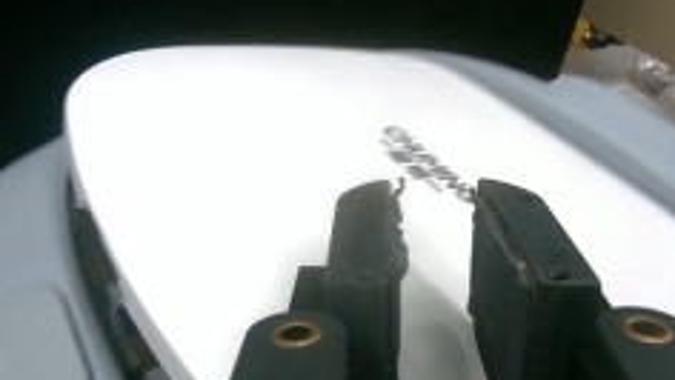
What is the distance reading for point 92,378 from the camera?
11.2 cm

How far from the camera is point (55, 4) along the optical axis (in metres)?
1.08

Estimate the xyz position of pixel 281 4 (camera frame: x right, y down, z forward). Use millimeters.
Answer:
(-105, -359, 1208)

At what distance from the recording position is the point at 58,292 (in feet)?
0.44

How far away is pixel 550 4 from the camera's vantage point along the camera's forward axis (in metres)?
1.25

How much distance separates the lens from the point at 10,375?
0.423 feet

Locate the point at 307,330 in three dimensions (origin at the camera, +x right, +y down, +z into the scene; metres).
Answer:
(-0.003, 0.016, 0.071)

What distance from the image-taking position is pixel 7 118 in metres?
1.20

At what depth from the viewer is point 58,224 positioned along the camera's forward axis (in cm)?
15.9

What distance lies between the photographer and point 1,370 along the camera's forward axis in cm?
12.9

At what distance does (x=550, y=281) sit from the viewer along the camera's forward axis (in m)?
0.07

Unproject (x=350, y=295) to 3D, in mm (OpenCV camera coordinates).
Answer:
(2, 13, 75)

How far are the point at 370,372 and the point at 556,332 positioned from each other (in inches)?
0.91
